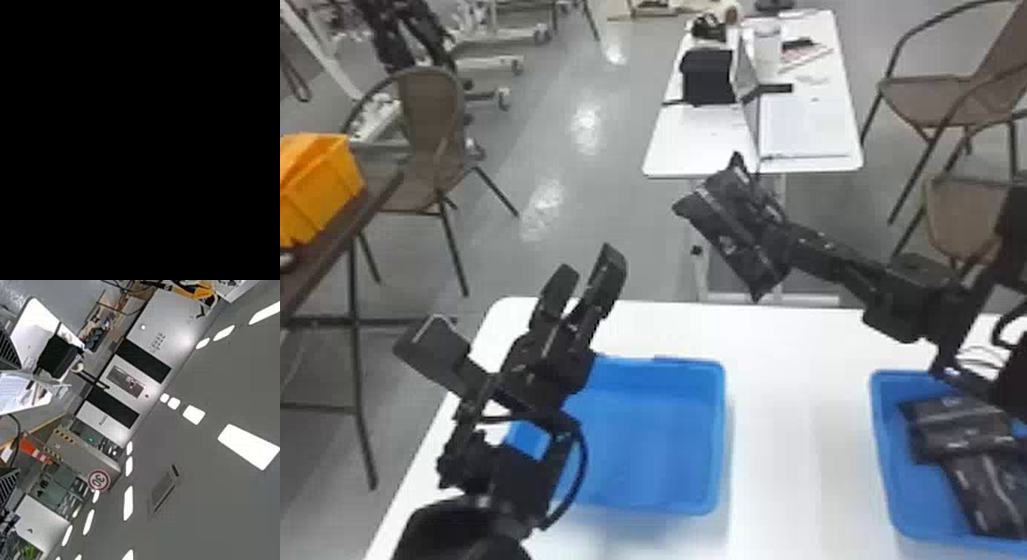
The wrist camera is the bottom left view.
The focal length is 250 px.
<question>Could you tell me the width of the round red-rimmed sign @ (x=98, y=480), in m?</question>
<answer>0.443 m</answer>
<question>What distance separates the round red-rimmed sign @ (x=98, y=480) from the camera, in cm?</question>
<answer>499.7 cm</answer>
